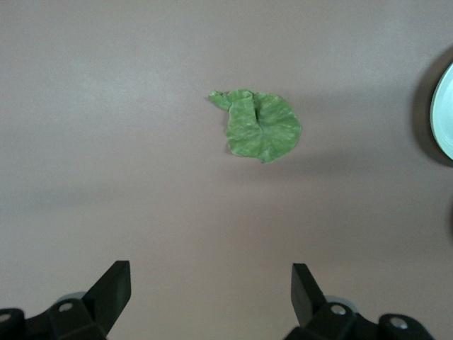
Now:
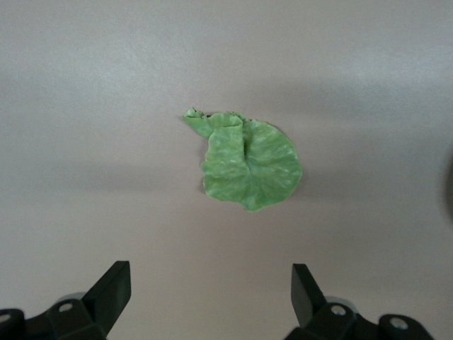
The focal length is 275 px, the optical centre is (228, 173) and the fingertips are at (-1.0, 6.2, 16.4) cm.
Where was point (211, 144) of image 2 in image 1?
[231, 114]
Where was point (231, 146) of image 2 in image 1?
[246, 113]
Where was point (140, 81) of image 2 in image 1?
[174, 76]
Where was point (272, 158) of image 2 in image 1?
[277, 119]
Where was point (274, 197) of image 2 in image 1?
[282, 149]
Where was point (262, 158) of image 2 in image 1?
[269, 120]
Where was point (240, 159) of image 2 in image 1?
[254, 122]
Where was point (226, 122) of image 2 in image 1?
[240, 95]
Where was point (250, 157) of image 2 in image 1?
[261, 120]
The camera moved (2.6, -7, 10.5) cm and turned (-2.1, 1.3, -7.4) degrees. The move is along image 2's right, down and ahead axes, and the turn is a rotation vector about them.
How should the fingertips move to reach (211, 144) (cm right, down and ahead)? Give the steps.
Same point in image 1: (231, 114)
Lens distortion: small
With the camera's turn undone = (231, 114) rotated by (2.1, -1.3, 7.4) degrees = (233, 104)
Disparity in y = 104 - 144 = -40 px
Pixels from centre = 104 - 173 = -69 px
Depth = (focal length * move down - pixels from centre * move ahead) / disparity = (275 * (-7) - (-69) * 10.5) / (-40) = (-1925 - (-724.5)) / (-40) = -1200.5 / (-40) = 30.0 cm
Right of the camera = (x - centre x) * depth / focal length = (211 - 228) * 30.0 / 275 = -1.9 cm
Down from the camera = (y - centre y) * depth / focal length = (144 - 173) * 30.0 / 275 = -3.2 cm
Offset = (right, down, depth) - fingertips = (-1.9, -3.2, 30.0) - (-1.0, 6.2, 16.4) = (-0.9, -9.4, 13.6) cm
Would the fingertips close on that exact spot? no
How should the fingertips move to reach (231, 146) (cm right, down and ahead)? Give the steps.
Same point in image 1: (246, 113)
Lens distortion: small
With the camera's turn undone = (246, 113) rotated by (2.1, -1.3, 7.4) degrees = (248, 105)
Disparity in y = 105 - 146 = -41 px
Pixels from centre = 105 - 173 = -68 px
Depth = (focal length * move down - pixels from centre * move ahead) / disparity = (275 * (-7) - (-68) * 10.5) / (-41) = (-1925 - (-714)) / (-41) = -1211 / (-41) = 29.5 cm
Right of the camera = (x - centre x) * depth / focal length = (231 - 228) * 29.5 / 275 = 0.3 cm
Down from the camera = (y - centre y) * depth / focal length = (146 - 173) * 29.5 / 275 = -2.9 cm
Offset = (right, down, depth) - fingertips = (0.3, -2.9, 29.5) - (-1.0, 6.2, 16.4) = (1.3, -9.1, 13.1) cm
Would the fingertips close on that exact spot? no
